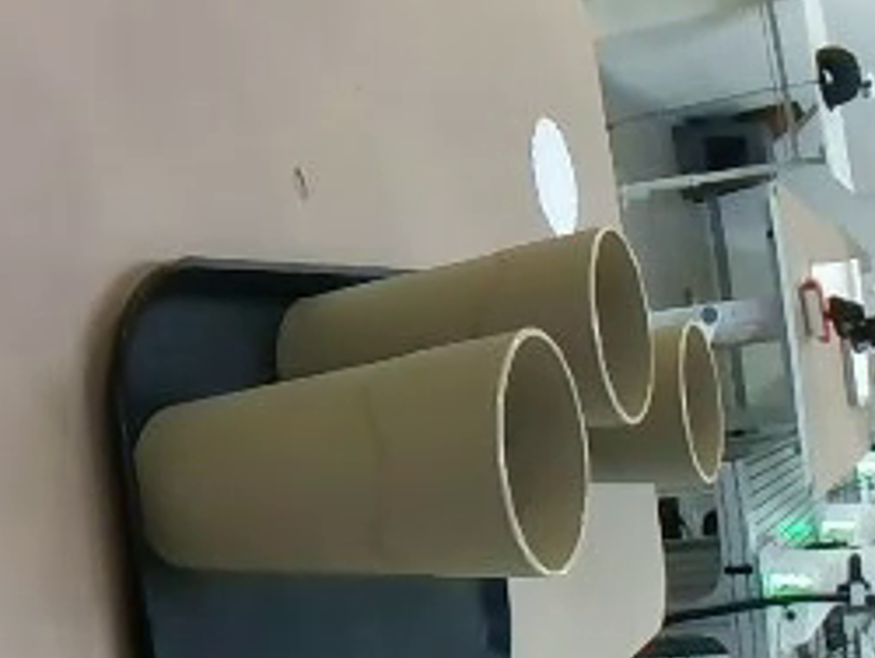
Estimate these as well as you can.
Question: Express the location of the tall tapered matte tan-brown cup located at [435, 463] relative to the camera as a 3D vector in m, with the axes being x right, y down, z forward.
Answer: (0.001, 0.030, 0.409)

